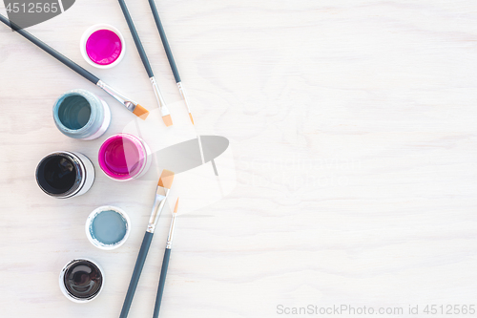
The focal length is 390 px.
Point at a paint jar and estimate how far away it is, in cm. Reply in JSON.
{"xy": [65, 174], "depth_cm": 27.8}
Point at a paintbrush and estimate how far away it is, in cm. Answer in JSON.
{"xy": [165, 265], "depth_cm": 29.1}
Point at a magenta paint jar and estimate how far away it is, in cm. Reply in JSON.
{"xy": [124, 157], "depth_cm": 28.1}
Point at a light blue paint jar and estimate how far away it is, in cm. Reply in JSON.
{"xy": [81, 115], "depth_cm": 27.8}
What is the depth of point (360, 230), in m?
0.302
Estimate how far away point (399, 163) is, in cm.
30.5
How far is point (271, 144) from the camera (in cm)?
30.1
